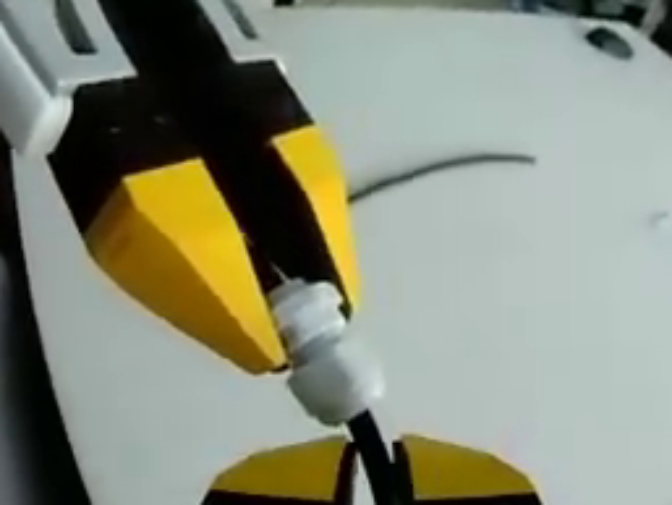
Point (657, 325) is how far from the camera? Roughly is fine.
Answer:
44 cm
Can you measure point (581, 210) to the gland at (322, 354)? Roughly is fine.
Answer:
48 cm
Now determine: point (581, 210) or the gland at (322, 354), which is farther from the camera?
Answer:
Point (581, 210)
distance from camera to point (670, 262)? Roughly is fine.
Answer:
51 cm
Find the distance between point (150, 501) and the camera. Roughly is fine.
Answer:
26 cm
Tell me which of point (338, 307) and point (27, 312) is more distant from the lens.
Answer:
Point (27, 312)
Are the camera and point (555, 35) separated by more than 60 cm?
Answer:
Yes
